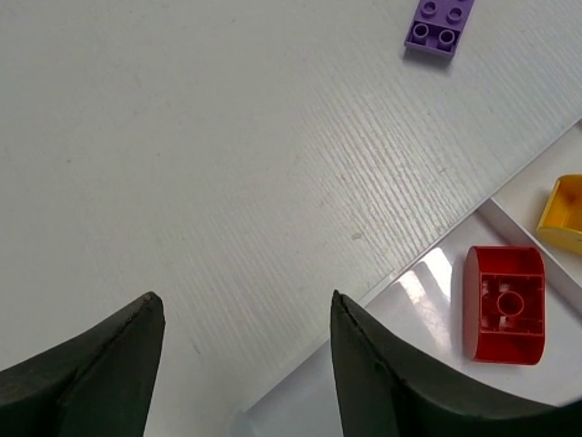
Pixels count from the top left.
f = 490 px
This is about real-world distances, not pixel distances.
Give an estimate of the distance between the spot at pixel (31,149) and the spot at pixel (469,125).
0.316 m.
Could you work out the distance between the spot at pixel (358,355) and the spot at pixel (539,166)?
0.245 m.
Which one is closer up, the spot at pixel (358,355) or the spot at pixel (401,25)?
The spot at pixel (358,355).
